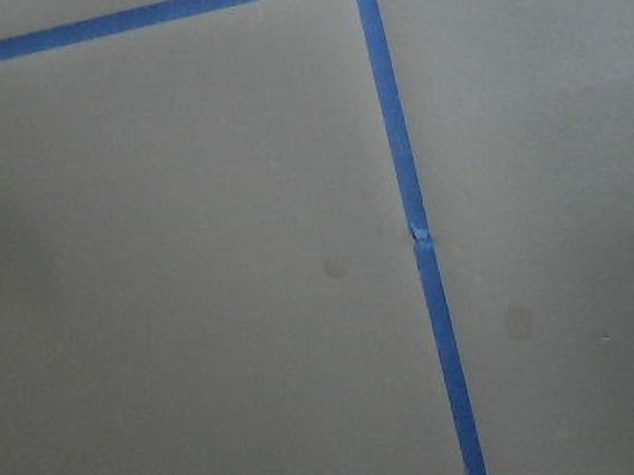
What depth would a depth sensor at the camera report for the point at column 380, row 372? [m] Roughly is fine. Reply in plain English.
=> Depth: 0.33 metres.
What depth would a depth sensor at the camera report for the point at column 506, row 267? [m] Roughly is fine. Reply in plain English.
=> Depth: 0.32 metres.
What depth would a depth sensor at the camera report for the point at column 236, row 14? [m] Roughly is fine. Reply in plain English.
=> Depth: 0.32 metres.
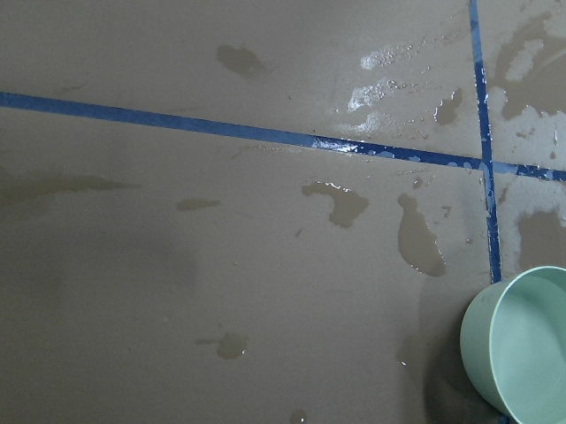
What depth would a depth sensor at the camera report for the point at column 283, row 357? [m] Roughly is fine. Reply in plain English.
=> Depth: 0.28 metres.
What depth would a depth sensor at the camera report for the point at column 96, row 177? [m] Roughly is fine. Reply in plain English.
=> Depth: 0.27 metres.
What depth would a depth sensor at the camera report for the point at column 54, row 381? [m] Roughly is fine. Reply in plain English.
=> Depth: 0.24 metres.
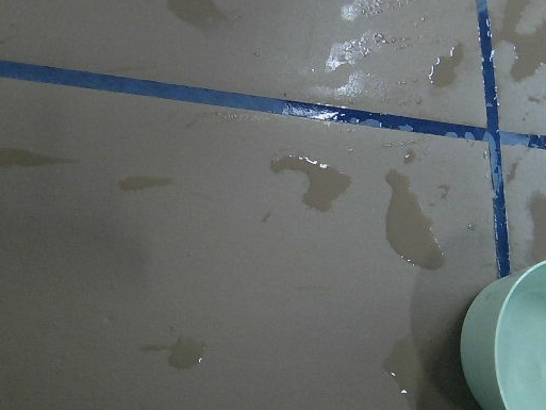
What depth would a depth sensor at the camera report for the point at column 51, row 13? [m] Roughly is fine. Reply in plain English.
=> Depth: 0.28 metres.
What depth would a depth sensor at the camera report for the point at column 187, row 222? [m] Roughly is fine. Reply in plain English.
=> Depth: 0.28 metres.
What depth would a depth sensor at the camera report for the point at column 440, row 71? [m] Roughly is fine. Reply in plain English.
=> Depth: 0.36 metres.
